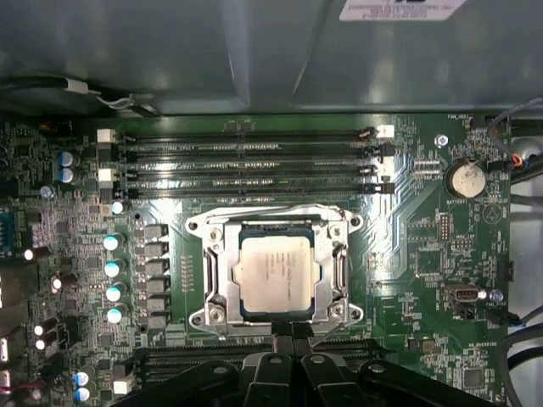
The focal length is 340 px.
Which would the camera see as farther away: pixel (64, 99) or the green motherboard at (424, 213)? the green motherboard at (424, 213)
